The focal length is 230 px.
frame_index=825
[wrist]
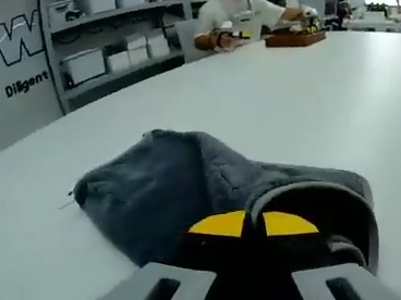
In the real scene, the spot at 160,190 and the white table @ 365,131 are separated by 0.302m, point to point.
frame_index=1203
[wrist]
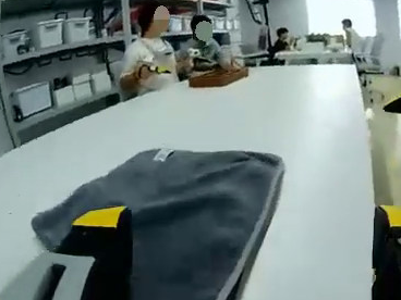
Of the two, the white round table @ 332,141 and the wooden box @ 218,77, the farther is the wooden box.
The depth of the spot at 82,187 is 0.397m.
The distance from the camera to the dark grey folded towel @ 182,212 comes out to 0.315m.
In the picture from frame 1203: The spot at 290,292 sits 0.190m from the camera.
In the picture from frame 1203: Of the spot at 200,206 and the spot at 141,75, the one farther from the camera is the spot at 141,75.
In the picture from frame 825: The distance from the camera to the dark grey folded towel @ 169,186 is 0.258m.
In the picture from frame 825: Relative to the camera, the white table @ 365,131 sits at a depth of 0.285m.
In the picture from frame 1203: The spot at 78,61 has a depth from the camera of 2.483m.
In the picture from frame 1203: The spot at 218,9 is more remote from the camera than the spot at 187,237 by 3.790m.
